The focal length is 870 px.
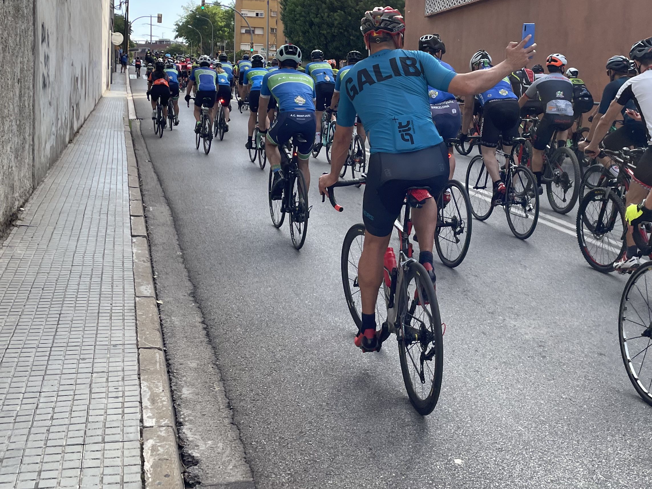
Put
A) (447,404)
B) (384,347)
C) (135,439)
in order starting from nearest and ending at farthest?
(135,439) → (447,404) → (384,347)

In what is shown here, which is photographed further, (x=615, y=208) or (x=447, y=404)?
(x=615, y=208)

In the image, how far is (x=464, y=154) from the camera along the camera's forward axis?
12810mm

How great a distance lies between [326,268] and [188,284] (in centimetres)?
121

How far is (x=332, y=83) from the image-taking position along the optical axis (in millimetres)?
12800

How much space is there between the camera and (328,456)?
12.8ft

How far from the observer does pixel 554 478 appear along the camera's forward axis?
3.67 metres

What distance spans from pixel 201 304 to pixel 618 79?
517 centimetres

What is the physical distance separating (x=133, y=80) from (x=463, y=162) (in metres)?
61.1

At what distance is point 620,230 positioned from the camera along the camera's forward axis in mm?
7308

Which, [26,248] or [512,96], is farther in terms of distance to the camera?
[512,96]

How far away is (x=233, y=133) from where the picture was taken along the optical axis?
22.0 metres

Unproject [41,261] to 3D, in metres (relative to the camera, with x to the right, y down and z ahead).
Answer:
(-2.20, 0.12, 7.00)

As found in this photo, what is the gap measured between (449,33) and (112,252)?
89.4ft

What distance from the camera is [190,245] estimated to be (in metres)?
8.40

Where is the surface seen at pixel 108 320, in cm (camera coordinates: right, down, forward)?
(-132, 46, 552)

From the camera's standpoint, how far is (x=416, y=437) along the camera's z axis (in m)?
4.09

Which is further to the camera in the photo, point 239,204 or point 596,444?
point 239,204

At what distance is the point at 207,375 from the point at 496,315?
2.17 metres

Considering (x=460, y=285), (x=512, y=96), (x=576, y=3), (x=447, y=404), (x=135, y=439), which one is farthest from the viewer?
(x=576, y=3)

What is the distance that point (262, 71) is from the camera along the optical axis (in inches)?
542

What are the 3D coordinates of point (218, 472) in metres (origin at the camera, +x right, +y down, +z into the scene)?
(-0.44, 0.95, 3.76)

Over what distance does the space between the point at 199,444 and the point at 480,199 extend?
6517 millimetres
